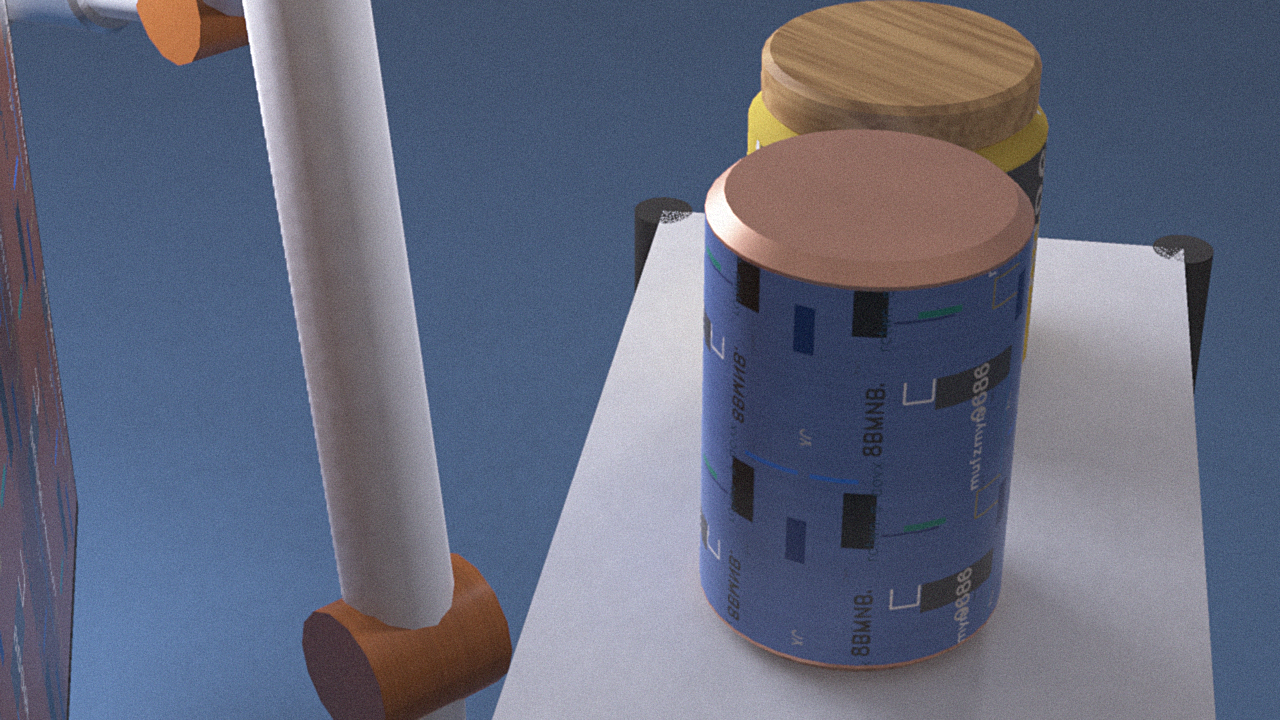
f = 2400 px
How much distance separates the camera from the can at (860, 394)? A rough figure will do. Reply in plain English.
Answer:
The camera is 52 cm from the can at (860, 394).
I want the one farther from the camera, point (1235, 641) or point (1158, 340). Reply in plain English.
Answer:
Point (1235, 641) is deeper.
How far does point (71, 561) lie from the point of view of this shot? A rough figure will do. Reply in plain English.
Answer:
Roughly 110 cm from the viewpoint.
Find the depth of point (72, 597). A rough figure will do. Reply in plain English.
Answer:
110 cm, roughly.
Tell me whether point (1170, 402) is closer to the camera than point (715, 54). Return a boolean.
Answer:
True
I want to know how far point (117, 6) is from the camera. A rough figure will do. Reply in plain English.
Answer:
Around 114 cm.
